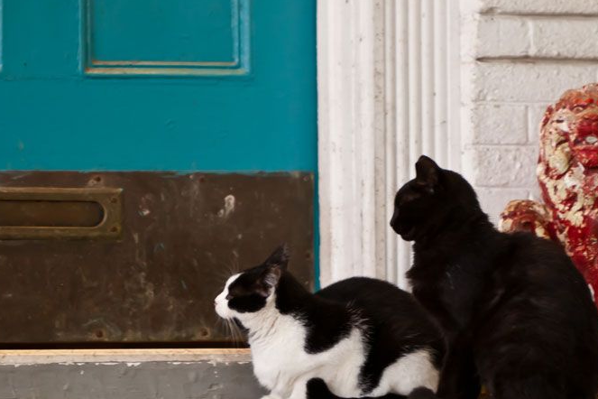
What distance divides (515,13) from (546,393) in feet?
6.05

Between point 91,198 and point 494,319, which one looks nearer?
point 494,319

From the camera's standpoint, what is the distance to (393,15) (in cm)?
740

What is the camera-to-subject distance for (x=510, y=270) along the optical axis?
6.13m

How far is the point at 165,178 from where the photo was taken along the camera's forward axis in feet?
24.7

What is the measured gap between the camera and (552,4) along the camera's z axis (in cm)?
737

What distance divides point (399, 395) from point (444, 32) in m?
1.39

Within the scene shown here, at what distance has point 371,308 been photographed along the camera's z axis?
677 cm

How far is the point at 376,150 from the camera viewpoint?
7.37m

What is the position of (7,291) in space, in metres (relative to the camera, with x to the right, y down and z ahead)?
(-0.85, 0.27, 7.35)

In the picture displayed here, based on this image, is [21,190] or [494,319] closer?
[494,319]

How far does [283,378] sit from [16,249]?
3.63 feet

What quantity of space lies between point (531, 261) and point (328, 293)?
1.02 m

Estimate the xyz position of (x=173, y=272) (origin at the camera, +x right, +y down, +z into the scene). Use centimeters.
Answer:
(-38, 22, 755)

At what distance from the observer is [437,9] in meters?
7.42

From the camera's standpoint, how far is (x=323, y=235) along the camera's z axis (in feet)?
25.1

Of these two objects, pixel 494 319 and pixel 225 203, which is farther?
pixel 225 203

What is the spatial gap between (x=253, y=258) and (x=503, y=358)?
6.15ft

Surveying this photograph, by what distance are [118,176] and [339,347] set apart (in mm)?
1172

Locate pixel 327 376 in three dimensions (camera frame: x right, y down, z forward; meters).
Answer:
(0.08, 0.46, 6.59)

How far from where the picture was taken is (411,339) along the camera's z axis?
666 centimetres
